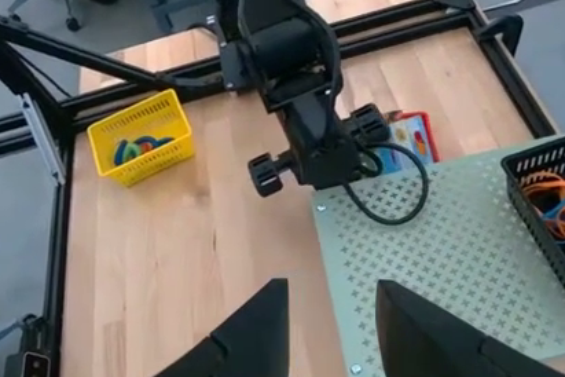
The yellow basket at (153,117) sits 0.744 m from the camera.
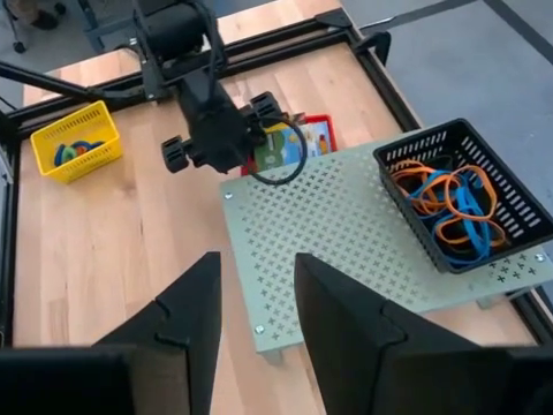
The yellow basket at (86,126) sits 0.740 m from the camera.
